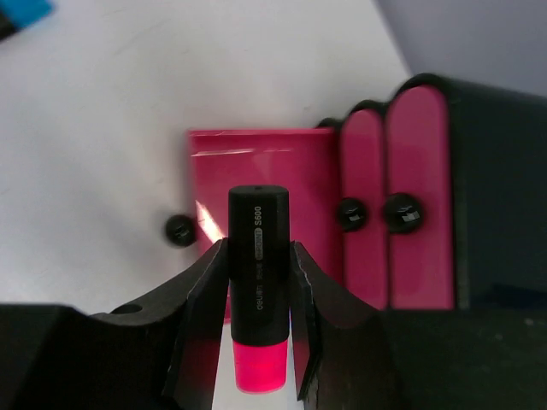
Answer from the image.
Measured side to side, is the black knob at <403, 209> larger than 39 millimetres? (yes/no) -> No.
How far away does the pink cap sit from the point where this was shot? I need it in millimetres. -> 144 millimetres.
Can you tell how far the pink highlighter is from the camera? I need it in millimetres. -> Approximately 134 millimetres.
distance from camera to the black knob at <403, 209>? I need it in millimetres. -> Close to 228 millimetres.
